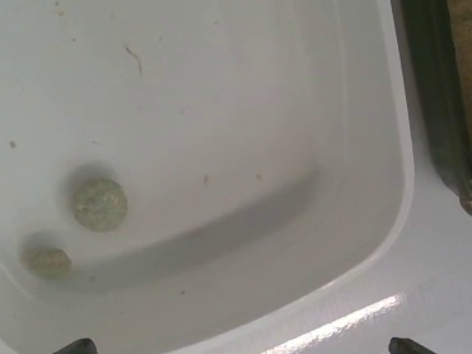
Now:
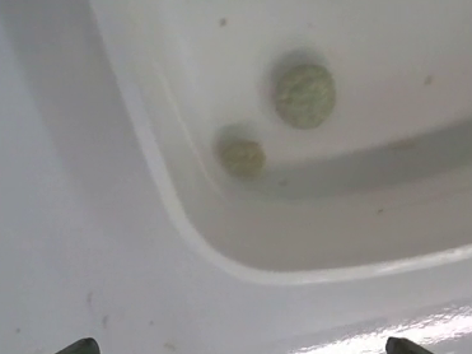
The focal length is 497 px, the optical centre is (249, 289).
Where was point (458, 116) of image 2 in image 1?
[234, 207]
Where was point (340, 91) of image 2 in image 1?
[131, 195]
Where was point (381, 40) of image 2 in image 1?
[159, 151]
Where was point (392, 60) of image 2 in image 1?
[172, 167]
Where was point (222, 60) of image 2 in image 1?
[15, 178]
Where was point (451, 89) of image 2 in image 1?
[224, 186]
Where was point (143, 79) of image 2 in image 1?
out of view
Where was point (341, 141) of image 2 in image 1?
[139, 238]
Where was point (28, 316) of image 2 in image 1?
out of view
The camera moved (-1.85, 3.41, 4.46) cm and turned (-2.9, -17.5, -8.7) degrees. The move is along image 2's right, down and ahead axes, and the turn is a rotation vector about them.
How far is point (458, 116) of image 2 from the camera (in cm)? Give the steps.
Match in image 1: (234, 207)
Lens distortion: small
Without the rotation = (234, 207) rotated by (2.9, 17.5, 8.7) degrees = (405, 187)
Parallax in y = 187 - 116 = 71 px
Pixels from centre = 187 - 289 = -102 px
Depth = (focal length * move down - pixels from centre * move ahead) / parallax = (497 * 3.41 - (-102) * 4.46) / 71 = (1694.77 - (-454.92)) / 71 = 2149.69 / 71 = 30.3 cm
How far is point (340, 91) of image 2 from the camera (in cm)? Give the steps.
Match in image 1: (131, 195)
Lens distortion: small
Without the rotation = (131, 195) rotated by (2.9, 17.5, 8.7) degrees = (301, 166)
Parallax in y = 166 - 91 = 75 px
Pixels from centre = 166 - 289 = -123 px
Depth = (focal length * move down - pixels from centre * move ahead) / parallax = (497 * 3.41 - (-123) * 4.46) / 75 = (1694.77 - (-548.58)) / 75 = 2243.35 / 75 = 29.9 cm
